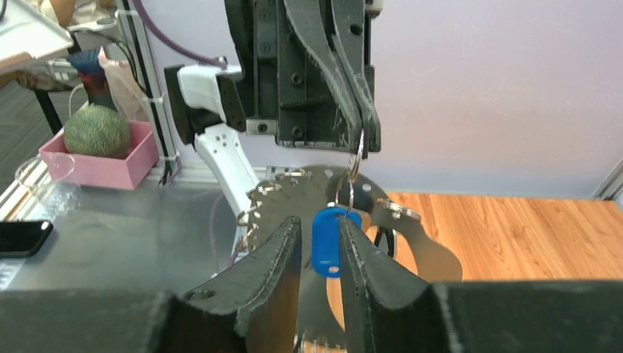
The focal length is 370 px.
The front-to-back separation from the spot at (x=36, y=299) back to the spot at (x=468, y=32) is 0.59 metres.
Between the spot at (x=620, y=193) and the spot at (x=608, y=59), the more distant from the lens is the spot at (x=620, y=193).
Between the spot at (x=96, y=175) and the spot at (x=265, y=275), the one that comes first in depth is the spot at (x=265, y=275).
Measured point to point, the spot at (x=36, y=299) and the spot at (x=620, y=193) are 1.08 metres apart.
